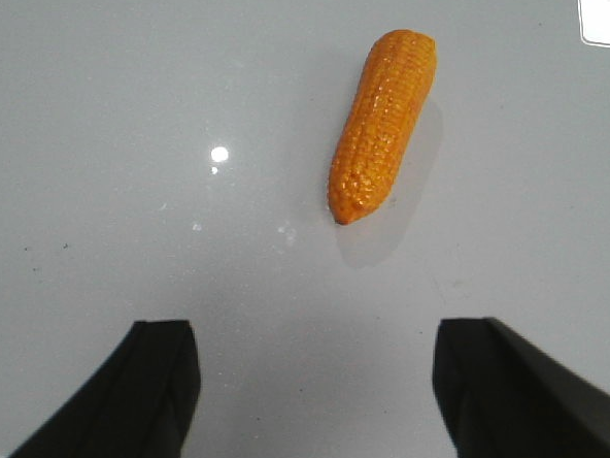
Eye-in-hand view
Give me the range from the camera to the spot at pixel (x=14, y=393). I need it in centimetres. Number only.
27.1
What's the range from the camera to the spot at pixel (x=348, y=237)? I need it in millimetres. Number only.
306
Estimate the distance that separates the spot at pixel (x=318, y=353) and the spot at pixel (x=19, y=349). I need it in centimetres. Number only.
16.4
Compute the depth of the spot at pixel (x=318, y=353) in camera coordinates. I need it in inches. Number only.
11.0
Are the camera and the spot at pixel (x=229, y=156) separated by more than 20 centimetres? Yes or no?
Yes
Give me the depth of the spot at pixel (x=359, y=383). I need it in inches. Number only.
10.7
